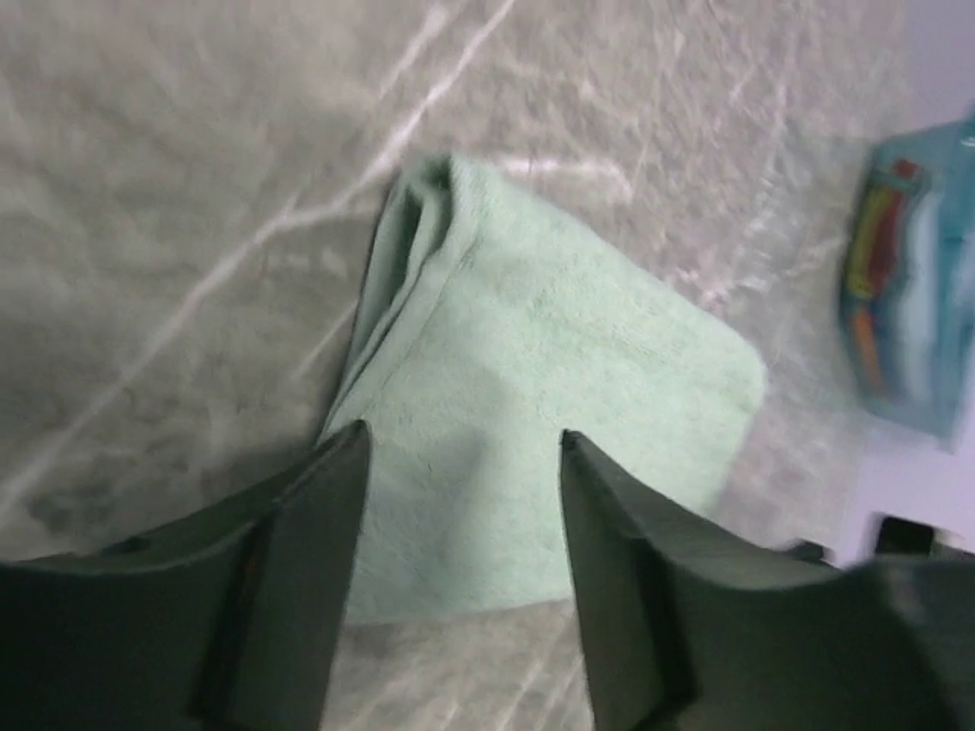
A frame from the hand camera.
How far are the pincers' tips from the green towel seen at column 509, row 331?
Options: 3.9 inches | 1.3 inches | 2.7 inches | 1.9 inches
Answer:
1.9 inches
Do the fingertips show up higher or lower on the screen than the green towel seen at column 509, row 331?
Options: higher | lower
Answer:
lower
